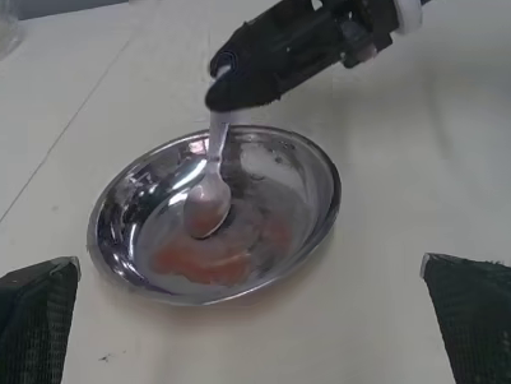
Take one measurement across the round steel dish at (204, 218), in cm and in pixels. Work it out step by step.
Actual size ≈ 13.7 cm
Endpoints: (93, 260), (335, 169)
Size in the image = √((335 − 93)² + (260 − 169)²) = 259 px
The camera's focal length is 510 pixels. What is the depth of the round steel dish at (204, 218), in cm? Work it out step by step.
Depth = focal length × actual size ÷ size in the image = 510 × 13.7 ÷ 259 = 27.0 cm
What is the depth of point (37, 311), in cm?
7.9
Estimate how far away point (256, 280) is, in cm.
23.6
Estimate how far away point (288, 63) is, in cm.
25.6
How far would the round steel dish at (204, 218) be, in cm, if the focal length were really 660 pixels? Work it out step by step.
Depth = focal length × actual size ÷ size in the image = 660 × 13.7 ÷ 259 = 34.9 cm
